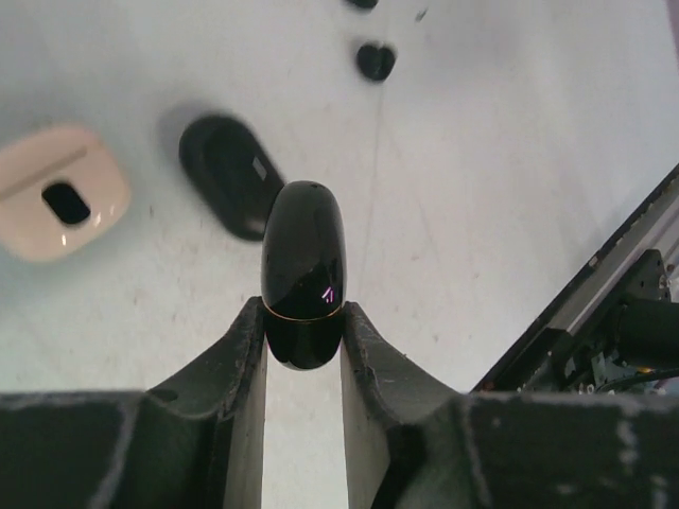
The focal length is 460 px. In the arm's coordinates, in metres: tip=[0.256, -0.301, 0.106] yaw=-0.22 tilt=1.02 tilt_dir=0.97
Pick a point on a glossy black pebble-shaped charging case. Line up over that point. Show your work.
Glossy black pebble-shaped charging case: at (303, 264)
Where the gripper would land: (213, 295)
Error right in the image ≈ -0.018 m (measured parallel to the ground, though from here the point appears right of the landing spot)
Error up in the image ≈ 0.015 m
Image right, in the arm's axes = (cos(yaw), sin(yaw)) = (cos(-0.22), sin(-0.22)) = (0.976, -0.218)
Image up, in the arm's axes = (-sin(yaw), cos(yaw)) = (0.218, 0.976)
Move = error right × image right + error up × image up = -0.018 × (0.976, -0.218) + 0.015 × (0.218, 0.976) = (-0.014, 0.019) m
Goal = tip + move = (0.256, -0.301) + (-0.014, 0.019) = (0.242, -0.282) m
Length of the move = √((-0.014)² + 0.019²) = 0.024 m
Lined up before moving (within 0.02 m)? 0.024 ≥ 0.02, so no
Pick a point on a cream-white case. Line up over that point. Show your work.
Cream-white case: at (48, 191)
Where the gripper would land: (213, 295)
Error right in the image ≈ -0.074 m
Error up in the image ≈ 0.042 m
Image right, in the arm's axes = (cos(yaw), sin(yaw)) = (cos(-0.22), sin(-0.22)) = (0.976, -0.218)
Image up, in the arm's axes = (-sin(yaw), cos(yaw)) = (0.218, 0.976)
Move = error right × image right + error up × image up = -0.074 × (0.976, -0.218) + 0.042 × (0.218, 0.976) = (-0.063, 0.057) m
Goal = tip + move = (0.256, -0.301) + (-0.063, 0.057) = (0.193, -0.244) m
Length of the move = √((-0.063)² + 0.057²) = 0.085 m
Lined up before moving (within 0.02 m)? 0.085 ≥ 0.02, so no
